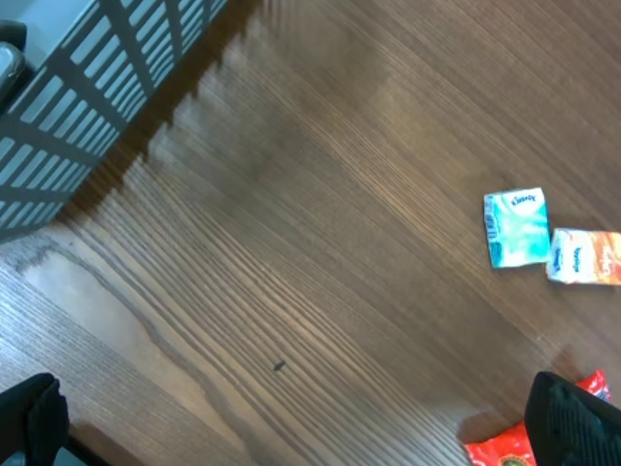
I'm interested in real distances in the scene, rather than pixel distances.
The Euclidean distance from the spot at (500, 24) to the spot at (214, 431) measures forty-nine centimetres.
Measured from the camera, the closer of the spot at (214, 431) and the spot at (551, 401) is the spot at (551, 401).
The distance between the camera and the spot at (500, 24) comes out to forty-seven centimetres.
